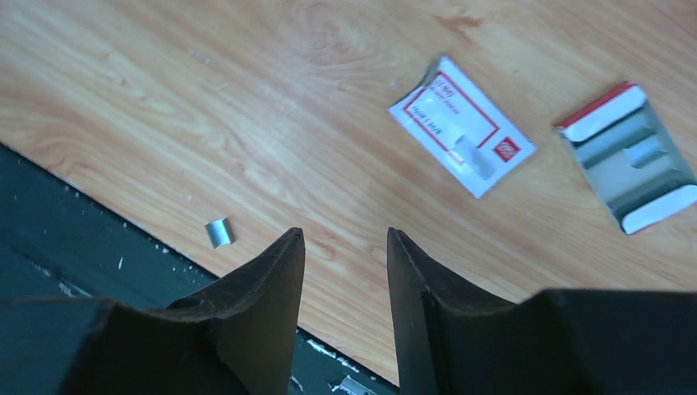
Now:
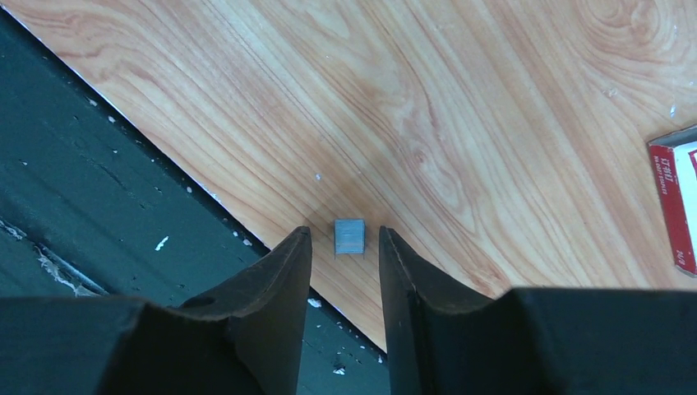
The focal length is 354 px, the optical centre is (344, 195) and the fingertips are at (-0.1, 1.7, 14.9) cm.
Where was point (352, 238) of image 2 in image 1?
[222, 233]
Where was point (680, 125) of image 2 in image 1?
[406, 91]
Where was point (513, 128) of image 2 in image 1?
[289, 130]
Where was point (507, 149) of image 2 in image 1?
[293, 145]
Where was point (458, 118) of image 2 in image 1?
[253, 135]
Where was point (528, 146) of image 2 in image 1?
[306, 138]
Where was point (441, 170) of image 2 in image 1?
[259, 172]
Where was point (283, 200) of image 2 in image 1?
[175, 218]
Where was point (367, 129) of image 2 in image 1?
[205, 159]
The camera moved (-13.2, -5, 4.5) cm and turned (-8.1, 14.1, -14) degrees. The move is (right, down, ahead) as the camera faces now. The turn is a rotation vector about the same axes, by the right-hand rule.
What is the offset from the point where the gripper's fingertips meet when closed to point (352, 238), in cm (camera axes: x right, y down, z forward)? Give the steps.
Same point in image 1: (222, 233)
Lens distortion: small
With the camera's turn undone = (222, 233) rotated by (8.1, -14.1, 14) degrees = (114, 138)
Shift in x = 114 - 352 = -238 px
Pixels from centre = 114 - 344 = -230 px
Depth = (focal length * move right - pixels from centre * move ahead) / shift = (354 * (-13.2) - (-230) * 4.5) / (-238) = (-4672.8 - (-1035)) / (-238) = -3637.8 / (-238) = 15.3 cm
Right of the camera = (x - centre x) * depth / focal length = (352 - 344) * 15.3 / 354 = 0.3 cm
Down from the camera = (y - centre y) * depth / focal length = (238 - 195) * 15.3 / 354 = 1.9 cm
From the fingertips = (right, down, depth) - fingertips = (0.3, 1.9, 15.3) - (-0.1, 1.7, 14.9) = (0.4, 0.2, 0.4) cm
Between the fingers? yes
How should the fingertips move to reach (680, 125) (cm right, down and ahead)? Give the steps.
Same point in image 1: (406, 91)
Lens distortion: small
With the camera's turn undone = (406, 91) rotated by (8.1, -14.1, 14) degrees = (350, 45)
Shift in x = 350 - 680 = -330 px
Pixels from centre = 350 - 344 = 6 px
Depth = (focal length * move right - pixels from centre * move ahead) / shift = (354 * (-13.2) - 6 * 4.5) / (-330) = (-4672.8 - 27) / (-330) = -4699.8 / (-330) = 14.2 cm
Right of the camera ≈ 13.7 cm
Down from the camera ≈ -2.8 cm
From the fingertips = (right, down, depth) - fingertips = (13.7, -2.8, 14.2) - (-0.1, 1.7, 14.9) = (13.8, -4.5, -0.7) cm
Between the fingers? no
